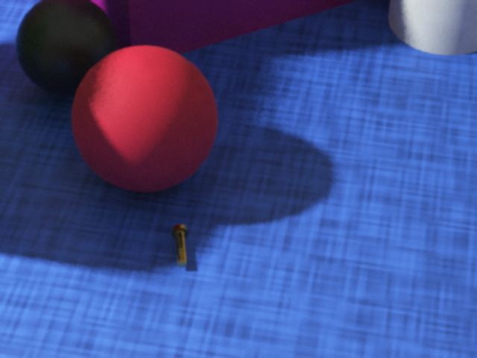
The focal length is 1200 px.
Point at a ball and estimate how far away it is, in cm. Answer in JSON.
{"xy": [144, 118], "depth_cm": 51.8}
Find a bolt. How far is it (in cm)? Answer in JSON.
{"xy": [179, 237], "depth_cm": 53.6}
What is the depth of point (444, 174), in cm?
57.5
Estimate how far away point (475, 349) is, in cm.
50.0
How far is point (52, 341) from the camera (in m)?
0.500
